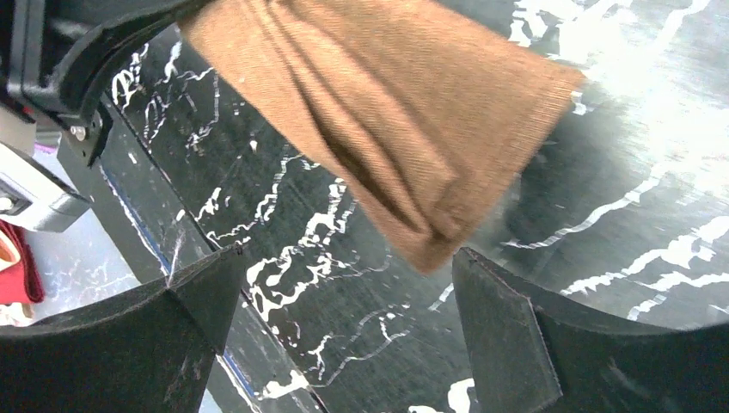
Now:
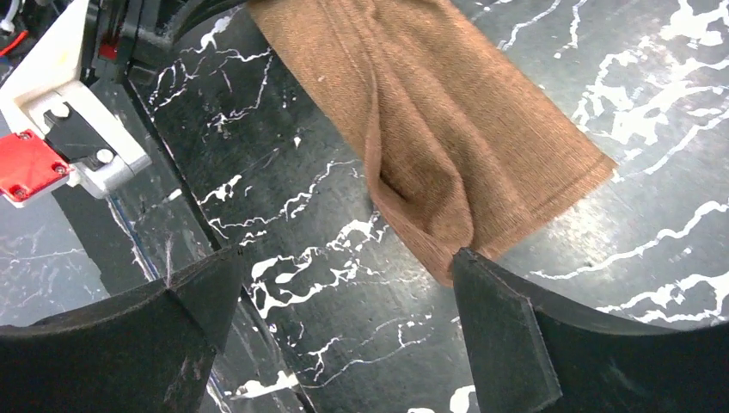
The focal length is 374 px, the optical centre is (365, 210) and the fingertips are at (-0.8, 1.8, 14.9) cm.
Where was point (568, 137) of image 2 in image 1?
[506, 60]
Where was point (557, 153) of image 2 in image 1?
[498, 84]
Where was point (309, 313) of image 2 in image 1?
[300, 313]
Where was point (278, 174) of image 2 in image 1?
[246, 180]
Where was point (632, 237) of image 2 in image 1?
[618, 180]
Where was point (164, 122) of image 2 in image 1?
[157, 152]
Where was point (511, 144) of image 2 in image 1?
[448, 90]
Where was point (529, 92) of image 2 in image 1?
[446, 22]
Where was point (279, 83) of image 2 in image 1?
[228, 93]
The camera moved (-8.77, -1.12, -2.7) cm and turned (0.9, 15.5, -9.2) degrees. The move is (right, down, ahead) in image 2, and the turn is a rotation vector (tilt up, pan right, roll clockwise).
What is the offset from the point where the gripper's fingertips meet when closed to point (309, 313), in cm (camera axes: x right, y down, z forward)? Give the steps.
In image 1: (300, 313)
Lens distortion: small
Corrected for the turn = (300, 313) rotated by (-0.9, -15.5, 9.2) degrees = (169, 308)
Parallax in x = 169 - 309 = -140 px
Pixels from centre = 169 - 365 = -196 px
Depth = (focal length * move right - pixels from centre * move ahead) / parallax = (374 * (-8.77) - (-196) * (-2.7)) / (-140) = (-3279.98 - 529.2) / (-140) = -3809.18 / (-140) = 27.2 cm
Right of the camera = (x - centre x) * depth / focal length = (309 - 365) * 27.2 / 374 = -4.1 cm
Down from the camera = (y - centre y) * depth / focal length = (313 - 210) * 27.2 / 374 = 7.5 cm
Offset = (right, down, depth) - fingertips = (-4.1, 7.5, 27.2) - (-0.8, 1.8, 14.9) = (-3.3, 5.7, 12.3) cm
Between the fingers? no
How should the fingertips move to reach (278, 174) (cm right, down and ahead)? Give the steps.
In image 1: (246, 180)
Lens distortion: small
Corrected for the turn = (246, 180) rotated by (-0.9, -15.5, 9.2) degrees = (129, 152)
Parallax in x = 129 - 278 = -149 px
Pixels from centre = 129 - 365 = -236 px
Depth = (focal length * move right - pixels from centre * move ahead) / parallax = (374 * (-8.77) - (-236) * (-2.7)) / (-149) = (-3279.98 - 637.2) / (-149) = -3917.18 / (-149) = 26.3 cm
Right of the camera = (x - centre x) * depth / focal length = (278 - 365) * 26.3 / 374 = -6.1 cm
Down from the camera = (y - centre y) * depth / focal length = (174 - 210) * 26.3 / 374 = -2.5 cm
Offset = (right, down, depth) - fingertips = (-6.1, -2.5, 26.3) - (-0.8, 1.8, 14.9) = (-5.3, -4.3, 11.4) cm
Between the fingers? no
